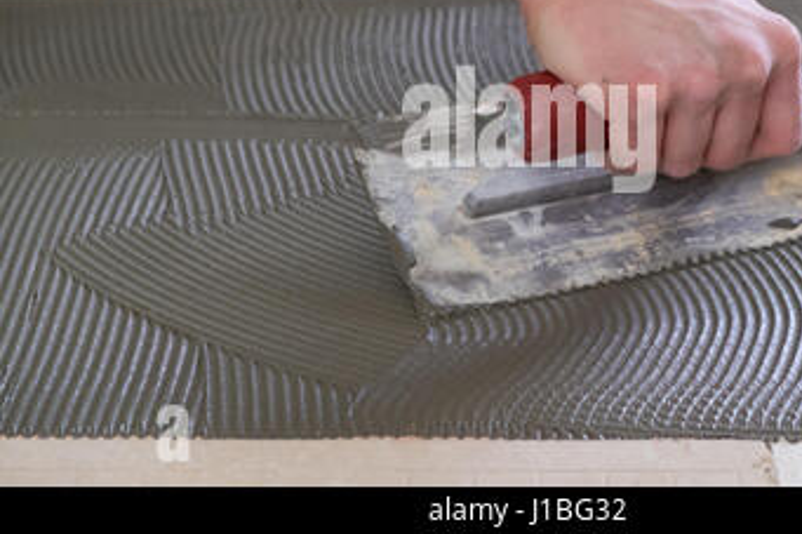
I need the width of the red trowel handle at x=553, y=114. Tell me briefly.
Around 2.8 cm across.

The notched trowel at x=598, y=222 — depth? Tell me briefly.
It's about 100.5 cm away.

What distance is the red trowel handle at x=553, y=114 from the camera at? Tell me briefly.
96.3 cm or so.

